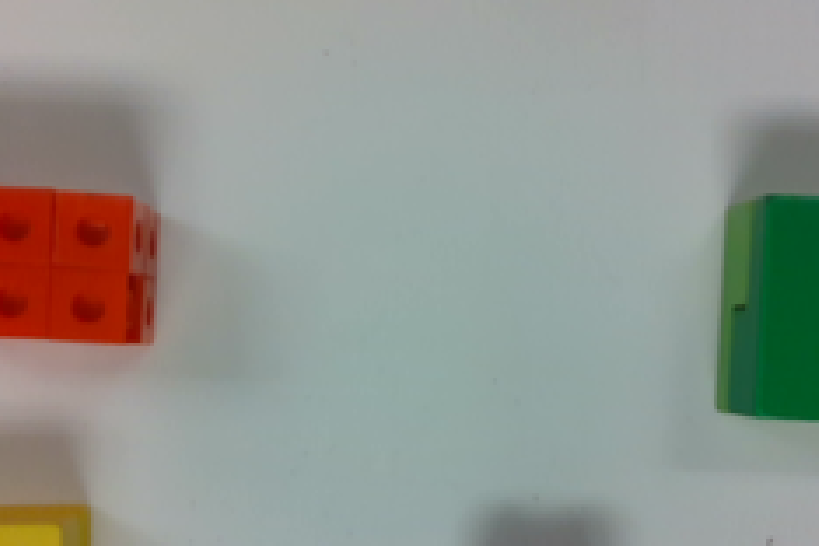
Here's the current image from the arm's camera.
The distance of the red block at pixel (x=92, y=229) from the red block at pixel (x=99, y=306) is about 20 mm.
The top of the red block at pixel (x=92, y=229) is 36 mm above the table.
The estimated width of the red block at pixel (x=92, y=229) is 22 mm.
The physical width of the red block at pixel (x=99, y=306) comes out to 21 mm.
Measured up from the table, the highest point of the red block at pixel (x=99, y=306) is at 37 mm.
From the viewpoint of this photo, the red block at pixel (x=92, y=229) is 273 mm away.
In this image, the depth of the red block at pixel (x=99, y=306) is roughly 274 mm.
